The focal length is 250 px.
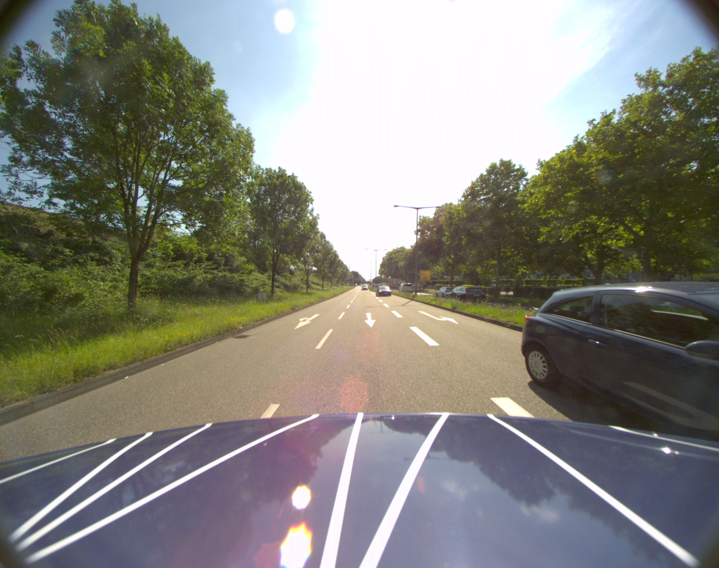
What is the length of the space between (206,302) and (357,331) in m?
10.3

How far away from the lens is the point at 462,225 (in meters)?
26.8

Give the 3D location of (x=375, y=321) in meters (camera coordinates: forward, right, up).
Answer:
(11.84, 0.70, -1.63)

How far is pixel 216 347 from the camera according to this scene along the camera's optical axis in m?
7.32

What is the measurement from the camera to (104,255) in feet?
47.2

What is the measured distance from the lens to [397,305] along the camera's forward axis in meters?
20.0

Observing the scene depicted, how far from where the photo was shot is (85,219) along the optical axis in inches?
245

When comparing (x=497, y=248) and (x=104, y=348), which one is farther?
(x=497, y=248)

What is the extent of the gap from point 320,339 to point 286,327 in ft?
10.1

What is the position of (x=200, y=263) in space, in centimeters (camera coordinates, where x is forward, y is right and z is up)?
(2261, -1439, 204)

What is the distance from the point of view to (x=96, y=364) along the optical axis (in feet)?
14.7

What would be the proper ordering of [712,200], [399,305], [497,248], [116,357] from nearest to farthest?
[116,357] < [712,200] < [399,305] < [497,248]

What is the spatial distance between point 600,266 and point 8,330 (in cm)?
4078

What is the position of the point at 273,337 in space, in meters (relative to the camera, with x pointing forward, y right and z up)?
(8.54, -2.94, -1.73)

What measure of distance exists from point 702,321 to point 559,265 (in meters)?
31.9

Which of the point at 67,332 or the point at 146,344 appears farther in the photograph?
the point at 67,332

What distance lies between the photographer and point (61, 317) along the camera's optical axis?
8.22 meters

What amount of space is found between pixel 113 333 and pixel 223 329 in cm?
278

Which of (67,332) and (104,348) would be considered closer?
(104,348)

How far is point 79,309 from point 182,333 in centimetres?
606

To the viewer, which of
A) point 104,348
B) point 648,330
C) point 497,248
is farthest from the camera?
point 497,248

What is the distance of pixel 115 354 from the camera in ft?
16.6

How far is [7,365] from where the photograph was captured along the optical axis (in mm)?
4097
